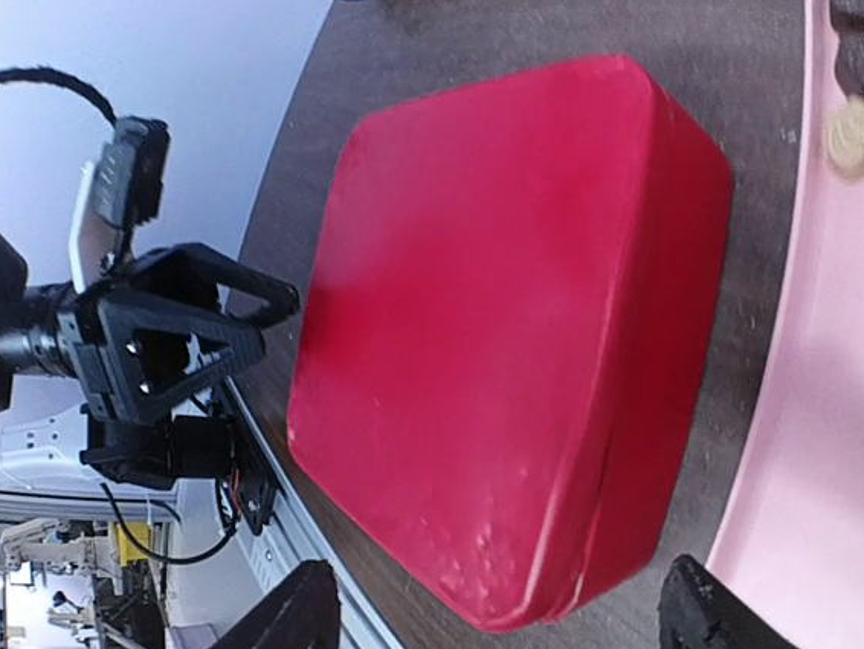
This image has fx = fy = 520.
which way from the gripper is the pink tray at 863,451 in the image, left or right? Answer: right
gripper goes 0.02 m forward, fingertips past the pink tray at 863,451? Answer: no
